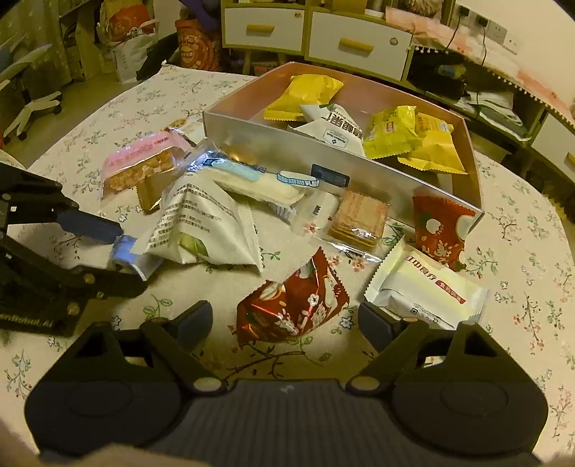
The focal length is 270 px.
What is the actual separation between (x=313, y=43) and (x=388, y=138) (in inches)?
33.81

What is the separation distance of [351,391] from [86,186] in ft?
1.003

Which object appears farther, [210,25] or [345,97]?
[210,25]

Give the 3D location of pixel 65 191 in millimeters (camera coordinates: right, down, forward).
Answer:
(-250, -60, 223)

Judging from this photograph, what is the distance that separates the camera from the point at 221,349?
0.469 ft

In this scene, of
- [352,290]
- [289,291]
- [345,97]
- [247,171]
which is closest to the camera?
[289,291]

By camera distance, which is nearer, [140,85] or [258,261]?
[258,261]

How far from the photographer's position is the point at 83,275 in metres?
0.113

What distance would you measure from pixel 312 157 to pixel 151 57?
146.1cm

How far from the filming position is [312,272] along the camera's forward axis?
0.137 metres

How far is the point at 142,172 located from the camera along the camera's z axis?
220 mm

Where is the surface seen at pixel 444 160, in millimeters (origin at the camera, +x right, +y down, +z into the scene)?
(155, -82, 218)

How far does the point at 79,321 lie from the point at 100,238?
0.225 feet

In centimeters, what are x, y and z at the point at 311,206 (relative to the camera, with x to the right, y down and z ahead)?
(2.0, -2.9, 20.2)

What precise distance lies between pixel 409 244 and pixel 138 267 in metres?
0.192

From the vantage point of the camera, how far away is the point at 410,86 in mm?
760

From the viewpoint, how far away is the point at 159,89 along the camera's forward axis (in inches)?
14.39

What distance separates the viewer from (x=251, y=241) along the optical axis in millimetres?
174

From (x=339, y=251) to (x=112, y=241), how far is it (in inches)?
7.00

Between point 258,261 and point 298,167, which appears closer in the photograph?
point 258,261

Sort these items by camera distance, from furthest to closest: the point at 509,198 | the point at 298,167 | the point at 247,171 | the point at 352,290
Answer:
the point at 509,198 > the point at 298,167 > the point at 247,171 > the point at 352,290

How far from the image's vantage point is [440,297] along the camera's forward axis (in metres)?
0.154

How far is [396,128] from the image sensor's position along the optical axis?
222mm
